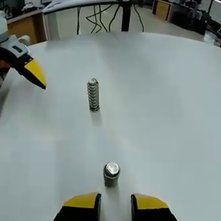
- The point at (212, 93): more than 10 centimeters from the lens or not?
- yes
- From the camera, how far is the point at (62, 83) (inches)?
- Roughly 11.1 inches.
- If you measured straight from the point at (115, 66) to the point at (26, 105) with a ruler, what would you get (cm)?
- Roughly 21.2 centimeters.
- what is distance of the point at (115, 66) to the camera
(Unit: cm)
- 32.6 centimeters, roughly.
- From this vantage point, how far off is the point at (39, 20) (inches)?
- Approximately 63.3 inches.
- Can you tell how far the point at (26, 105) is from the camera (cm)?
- It's 24.2 centimeters away.
